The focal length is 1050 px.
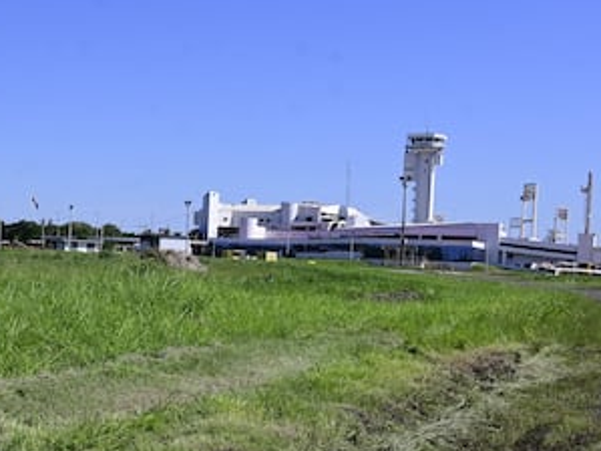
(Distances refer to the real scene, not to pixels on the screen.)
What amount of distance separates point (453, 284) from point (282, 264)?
11.8 m

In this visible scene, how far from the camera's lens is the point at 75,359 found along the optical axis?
13845 millimetres

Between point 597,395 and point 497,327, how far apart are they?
37.7ft

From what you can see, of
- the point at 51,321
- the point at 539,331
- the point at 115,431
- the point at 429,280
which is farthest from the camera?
the point at 429,280

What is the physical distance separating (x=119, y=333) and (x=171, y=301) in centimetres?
595

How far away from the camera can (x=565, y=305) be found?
39.8 metres

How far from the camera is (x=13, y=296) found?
18.1 m

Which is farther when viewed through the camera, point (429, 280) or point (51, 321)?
point (429, 280)

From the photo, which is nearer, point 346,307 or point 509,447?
point 509,447

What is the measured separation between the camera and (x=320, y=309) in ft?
87.1

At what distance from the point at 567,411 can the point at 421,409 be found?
1.74 meters

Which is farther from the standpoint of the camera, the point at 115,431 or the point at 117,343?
the point at 117,343

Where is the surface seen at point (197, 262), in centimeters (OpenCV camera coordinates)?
(-461, 168, 4701)

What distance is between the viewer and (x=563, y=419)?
12.3 m

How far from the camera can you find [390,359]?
17477 mm

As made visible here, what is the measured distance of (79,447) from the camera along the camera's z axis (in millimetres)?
8454

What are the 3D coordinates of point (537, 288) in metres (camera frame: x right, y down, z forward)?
(12.39, 3.45, 57.39)

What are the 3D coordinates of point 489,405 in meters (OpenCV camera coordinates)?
(2.40, 2.32, 13.70)

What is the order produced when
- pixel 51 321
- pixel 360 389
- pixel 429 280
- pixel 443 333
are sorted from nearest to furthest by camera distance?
pixel 360 389
pixel 51 321
pixel 443 333
pixel 429 280

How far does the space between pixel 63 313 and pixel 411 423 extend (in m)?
7.20

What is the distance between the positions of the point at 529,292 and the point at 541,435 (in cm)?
3835

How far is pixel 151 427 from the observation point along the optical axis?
9582 mm

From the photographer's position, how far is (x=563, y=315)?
111ft
